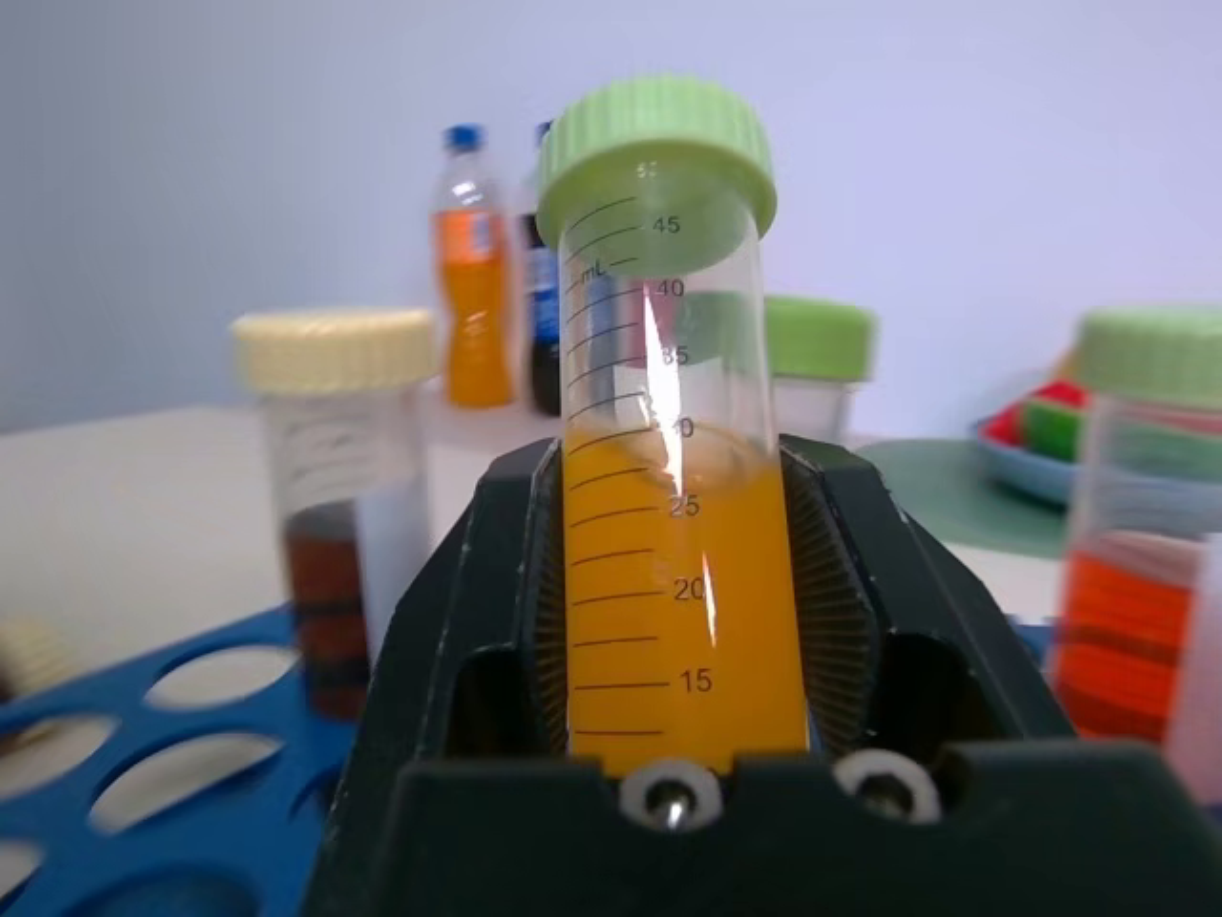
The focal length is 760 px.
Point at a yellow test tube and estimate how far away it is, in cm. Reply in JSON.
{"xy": [657, 556], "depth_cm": 8.5}
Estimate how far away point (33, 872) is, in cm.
11.0
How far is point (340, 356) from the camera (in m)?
0.113
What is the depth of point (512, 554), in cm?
7.7
